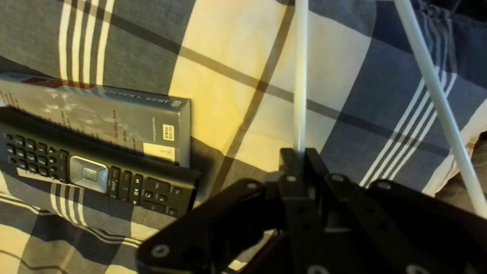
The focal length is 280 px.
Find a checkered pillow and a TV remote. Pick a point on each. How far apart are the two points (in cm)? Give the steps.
Checkered pillow: at (231, 106), depth: about 25.6 cm
TV remote: at (97, 165), depth: about 23.9 cm
Offset across the image: about 12.6 cm
Depth offset = 25.6 - 23.9 = 1.7 cm
Distance = sqrt(offset across the image^2 + depth offset^2) = sqrt(12.6^2 + 1.7^2) = 12.7 cm
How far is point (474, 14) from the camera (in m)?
0.36
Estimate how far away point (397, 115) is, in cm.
27.2
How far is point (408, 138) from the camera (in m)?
0.28
